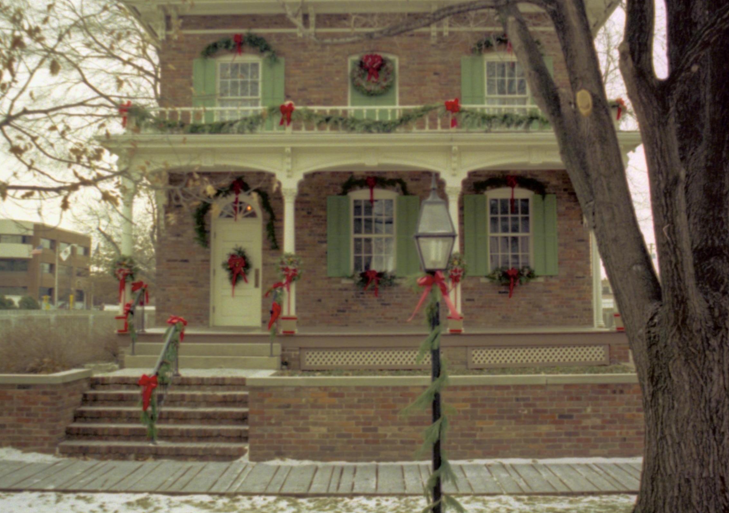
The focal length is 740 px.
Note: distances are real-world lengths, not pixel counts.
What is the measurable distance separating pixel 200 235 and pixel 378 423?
7.32m

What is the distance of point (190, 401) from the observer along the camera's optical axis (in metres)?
9.69

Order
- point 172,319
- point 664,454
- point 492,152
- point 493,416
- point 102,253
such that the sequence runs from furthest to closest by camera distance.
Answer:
point 102,253 → point 492,152 → point 172,319 → point 493,416 → point 664,454

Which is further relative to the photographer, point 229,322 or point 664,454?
point 229,322

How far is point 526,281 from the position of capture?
14.3m

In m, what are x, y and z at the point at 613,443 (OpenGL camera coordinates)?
(2.81, -2.10, -8.43)

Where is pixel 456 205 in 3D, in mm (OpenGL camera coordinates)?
(1644, 925, -13274)

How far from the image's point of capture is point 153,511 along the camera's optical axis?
21.8 ft

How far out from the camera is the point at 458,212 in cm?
1421

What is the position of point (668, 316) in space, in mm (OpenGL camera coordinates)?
(2125, -420, -5168)

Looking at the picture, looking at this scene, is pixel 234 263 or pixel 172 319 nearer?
pixel 172 319

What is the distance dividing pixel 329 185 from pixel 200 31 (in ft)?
13.2

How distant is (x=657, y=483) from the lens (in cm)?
533

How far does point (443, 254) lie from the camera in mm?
5739

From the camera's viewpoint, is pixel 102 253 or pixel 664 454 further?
pixel 102 253

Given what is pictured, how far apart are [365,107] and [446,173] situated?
72.8 inches

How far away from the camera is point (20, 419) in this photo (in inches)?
348

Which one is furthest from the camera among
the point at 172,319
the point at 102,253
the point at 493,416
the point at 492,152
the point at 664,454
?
the point at 102,253

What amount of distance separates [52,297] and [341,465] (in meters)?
63.5

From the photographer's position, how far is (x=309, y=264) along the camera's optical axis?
1449cm

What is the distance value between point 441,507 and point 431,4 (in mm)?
11052

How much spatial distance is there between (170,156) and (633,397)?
9003mm

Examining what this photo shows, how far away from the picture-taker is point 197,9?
47.8 feet
